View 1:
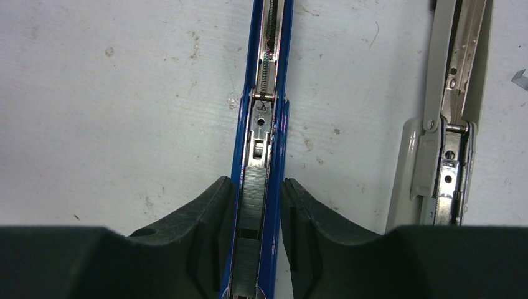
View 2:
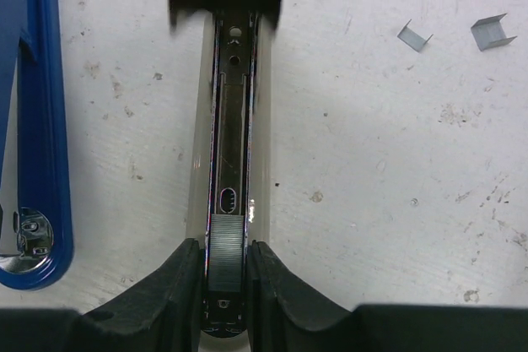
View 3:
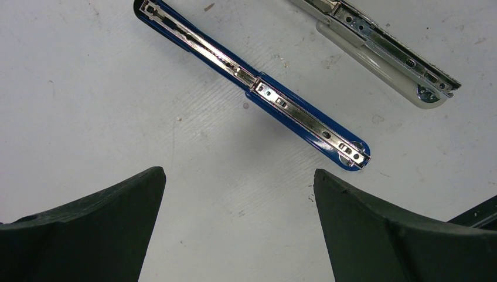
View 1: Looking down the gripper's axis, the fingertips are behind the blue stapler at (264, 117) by 3.0cm.
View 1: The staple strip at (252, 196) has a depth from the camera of 15.2cm.
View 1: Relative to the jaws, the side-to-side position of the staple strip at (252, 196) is 0.2cm to the left.
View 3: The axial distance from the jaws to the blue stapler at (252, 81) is 12.6cm.
